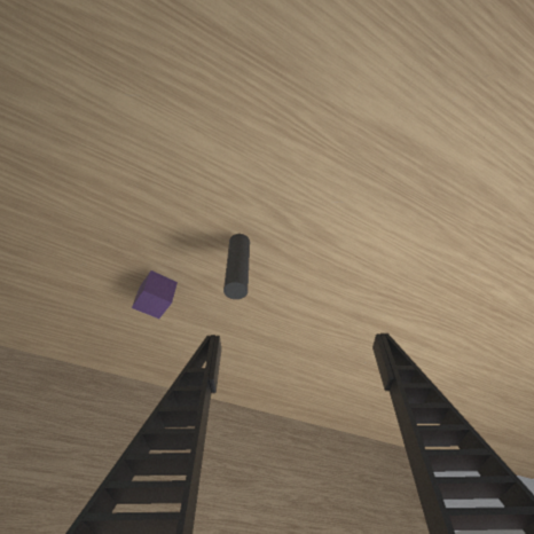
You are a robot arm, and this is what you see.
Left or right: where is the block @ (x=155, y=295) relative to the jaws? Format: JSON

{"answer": "left"}

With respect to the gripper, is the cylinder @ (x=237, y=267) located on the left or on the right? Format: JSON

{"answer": "left"}

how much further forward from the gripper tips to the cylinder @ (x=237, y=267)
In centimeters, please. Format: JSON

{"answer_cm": 13.7}

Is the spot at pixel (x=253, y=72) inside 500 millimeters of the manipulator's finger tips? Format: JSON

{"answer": true}

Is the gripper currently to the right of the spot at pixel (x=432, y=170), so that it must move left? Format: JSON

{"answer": false}

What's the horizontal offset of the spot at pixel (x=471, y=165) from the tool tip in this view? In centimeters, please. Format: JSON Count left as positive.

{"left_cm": -15.5}

